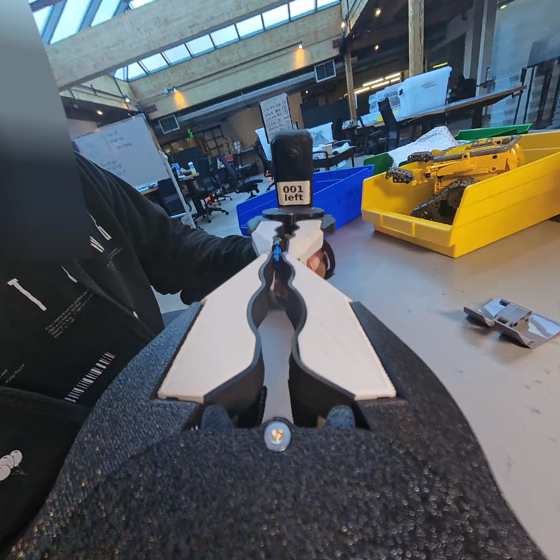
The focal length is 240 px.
Operator: How far into the scene is the spot at x=468, y=27, counting from the camera (inches)? Digits only.
Robot: 185.6
Operator: Would the spot at x=473, y=391 be farther from the viewpoint than the spot at x=345, y=357?
Robot: yes
Operator: How far from the camera would you say the spot at x=403, y=259 is (inches)? Digits only.
Robot: 15.1
Operator: So how far away from us is the spot at x=389, y=362 in this picture (inches)? Digits only.
Robot: 2.8
Operator: I'd like the distance from the camera to the spot at x=423, y=159. (in inches) Digits only.
Robot: 18.5
Operator: Please tell me the depth of the spot at x=163, y=309 as seen from the camera. (in inches) Digits only.
Robot: 23.4
Operator: how far away is the spot at x=468, y=27 from the spot at x=403, y=259
(in inches) Digits only.
Robot: 292.0
